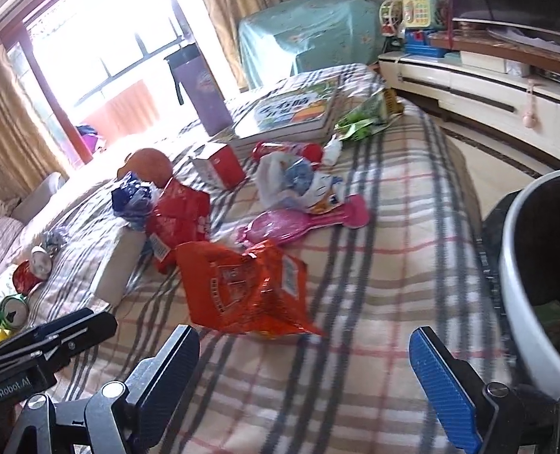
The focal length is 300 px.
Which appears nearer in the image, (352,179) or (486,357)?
(486,357)

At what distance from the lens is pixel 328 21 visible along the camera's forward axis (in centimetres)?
150.4

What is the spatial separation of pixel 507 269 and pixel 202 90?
1.849 ft

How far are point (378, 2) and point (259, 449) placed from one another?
212.2 cm

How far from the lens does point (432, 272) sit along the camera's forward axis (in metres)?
0.16

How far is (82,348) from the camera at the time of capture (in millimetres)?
148

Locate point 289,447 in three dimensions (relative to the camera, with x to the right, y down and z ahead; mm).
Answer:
(3, 113, 123)

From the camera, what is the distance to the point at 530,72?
724mm

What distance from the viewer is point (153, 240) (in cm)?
27.8

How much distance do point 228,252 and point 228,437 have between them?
0.11m

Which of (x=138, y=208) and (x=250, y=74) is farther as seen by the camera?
(x=250, y=74)

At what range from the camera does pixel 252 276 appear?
17.0 cm

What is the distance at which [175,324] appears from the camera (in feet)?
0.72

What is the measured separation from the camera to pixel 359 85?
47.1 cm

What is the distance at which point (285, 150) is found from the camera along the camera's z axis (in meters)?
0.32

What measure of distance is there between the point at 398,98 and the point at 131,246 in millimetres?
403

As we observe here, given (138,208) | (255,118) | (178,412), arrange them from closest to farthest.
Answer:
1. (178,412)
2. (138,208)
3. (255,118)

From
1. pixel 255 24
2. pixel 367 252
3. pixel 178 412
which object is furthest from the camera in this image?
pixel 255 24

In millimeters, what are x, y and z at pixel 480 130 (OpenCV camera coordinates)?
(893, -454, 1084)

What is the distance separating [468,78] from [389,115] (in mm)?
1030

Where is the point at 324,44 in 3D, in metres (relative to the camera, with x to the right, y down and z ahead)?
(0.236, -1.062, 1.489)

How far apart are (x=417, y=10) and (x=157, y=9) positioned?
10.853ft

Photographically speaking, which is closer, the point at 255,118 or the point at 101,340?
the point at 101,340
